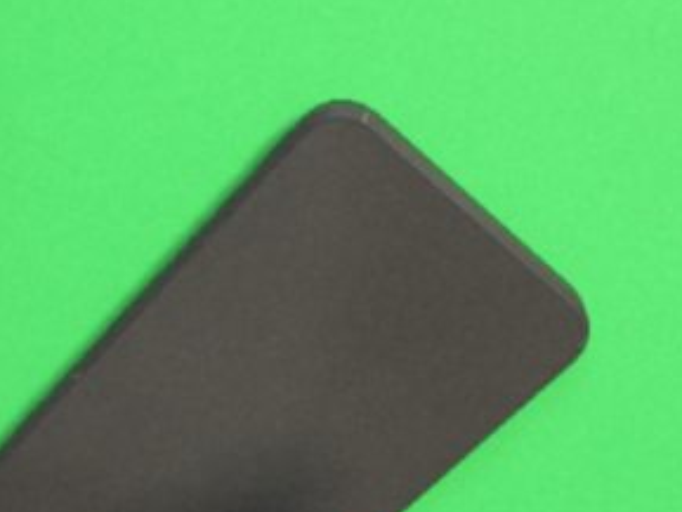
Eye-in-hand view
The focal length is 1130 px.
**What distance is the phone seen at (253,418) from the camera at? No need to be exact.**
About 0.22 metres.

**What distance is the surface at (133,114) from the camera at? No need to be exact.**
About 0.21 metres.

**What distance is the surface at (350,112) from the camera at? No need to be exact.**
About 0.20 metres.

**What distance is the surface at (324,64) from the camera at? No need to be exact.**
About 0.20 metres.

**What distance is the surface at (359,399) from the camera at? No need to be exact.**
About 0.22 metres.

